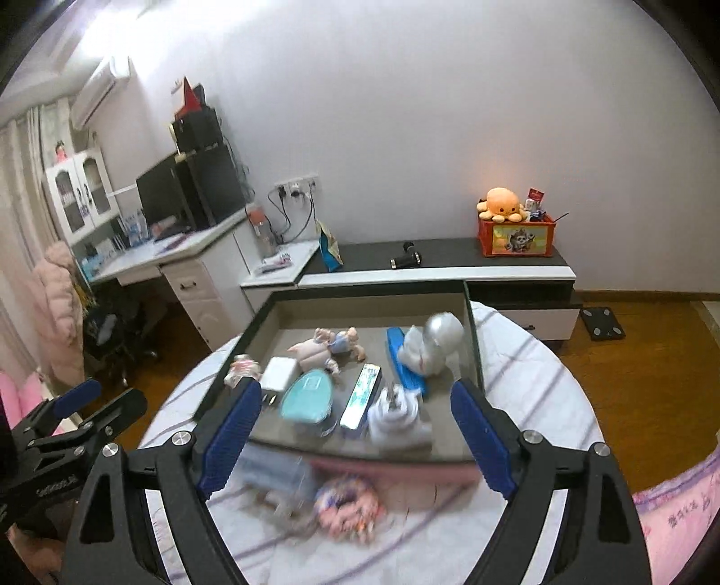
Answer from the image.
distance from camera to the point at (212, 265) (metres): 1.054
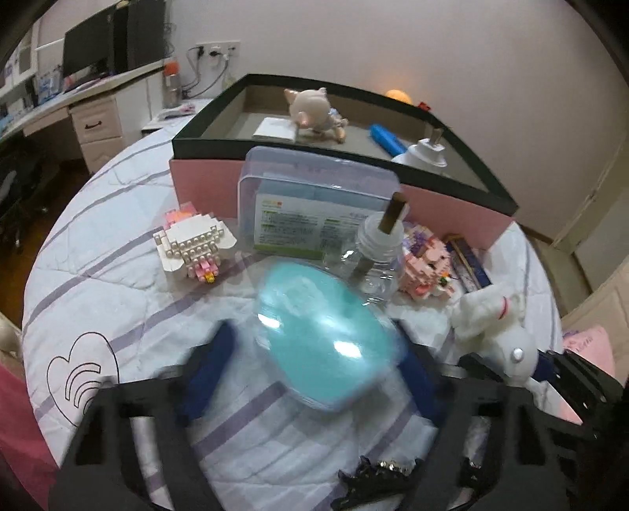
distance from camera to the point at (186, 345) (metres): 0.102
